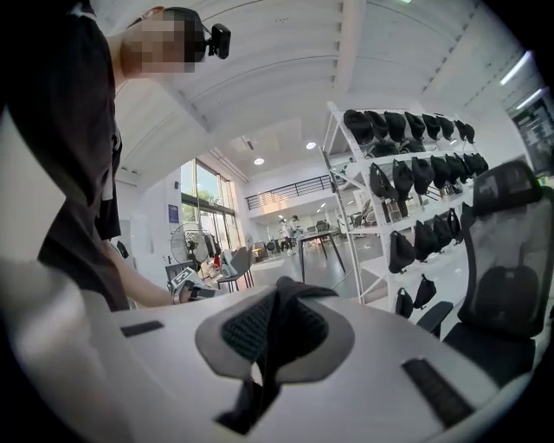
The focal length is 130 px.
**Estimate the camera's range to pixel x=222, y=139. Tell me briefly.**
Looks like 1.69 m.

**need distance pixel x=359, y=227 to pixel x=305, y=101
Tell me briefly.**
Looks like 1.86 m.

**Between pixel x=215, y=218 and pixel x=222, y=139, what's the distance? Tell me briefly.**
Estimated: 3.89 m.

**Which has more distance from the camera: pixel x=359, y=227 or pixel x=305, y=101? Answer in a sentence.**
Pixel x=305, y=101 is farther.

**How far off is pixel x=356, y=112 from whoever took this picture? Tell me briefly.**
Looks like 0.65 m.

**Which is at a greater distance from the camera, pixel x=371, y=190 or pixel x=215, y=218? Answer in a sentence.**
Pixel x=215, y=218 is deeper.

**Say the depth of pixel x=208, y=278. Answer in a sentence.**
I'd say 3.48 m.

